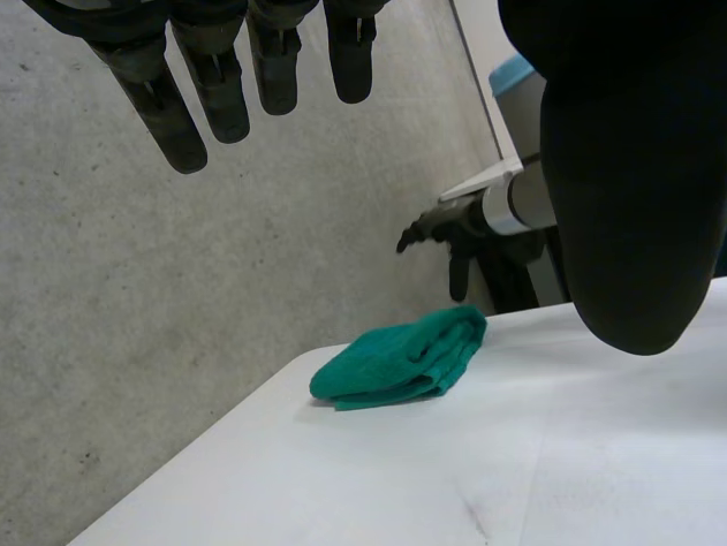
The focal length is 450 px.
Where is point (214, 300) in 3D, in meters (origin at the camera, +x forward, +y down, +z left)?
(0.808, 0.048, 0.265)

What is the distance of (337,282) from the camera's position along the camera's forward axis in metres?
1.11

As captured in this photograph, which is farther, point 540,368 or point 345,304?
point 345,304

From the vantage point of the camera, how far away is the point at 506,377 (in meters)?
0.53

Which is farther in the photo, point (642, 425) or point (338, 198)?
point (338, 198)

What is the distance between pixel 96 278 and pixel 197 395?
24.1cm

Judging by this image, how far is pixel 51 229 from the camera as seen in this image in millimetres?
613

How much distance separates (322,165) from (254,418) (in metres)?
0.69

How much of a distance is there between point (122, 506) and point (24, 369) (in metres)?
0.22

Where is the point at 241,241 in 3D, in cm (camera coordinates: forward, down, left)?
(88.9, -6.2, 23.9)

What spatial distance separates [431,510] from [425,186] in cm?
141.3

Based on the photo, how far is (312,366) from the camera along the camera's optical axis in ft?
2.74

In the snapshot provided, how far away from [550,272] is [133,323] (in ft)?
4.54

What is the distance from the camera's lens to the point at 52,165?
631 millimetres

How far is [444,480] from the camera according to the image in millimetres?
395

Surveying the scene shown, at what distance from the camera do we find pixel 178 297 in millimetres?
749

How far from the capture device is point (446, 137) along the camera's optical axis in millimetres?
1971

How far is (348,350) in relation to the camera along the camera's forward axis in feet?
2.23

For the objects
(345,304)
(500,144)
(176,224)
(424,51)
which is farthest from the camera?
(500,144)

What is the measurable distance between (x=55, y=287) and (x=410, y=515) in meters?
0.54

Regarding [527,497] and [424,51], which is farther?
[424,51]

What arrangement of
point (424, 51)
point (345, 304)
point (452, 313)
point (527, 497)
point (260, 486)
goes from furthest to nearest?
point (424, 51)
point (345, 304)
point (452, 313)
point (260, 486)
point (527, 497)

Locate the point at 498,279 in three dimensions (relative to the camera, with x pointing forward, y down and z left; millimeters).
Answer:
(1950, 27, -582)
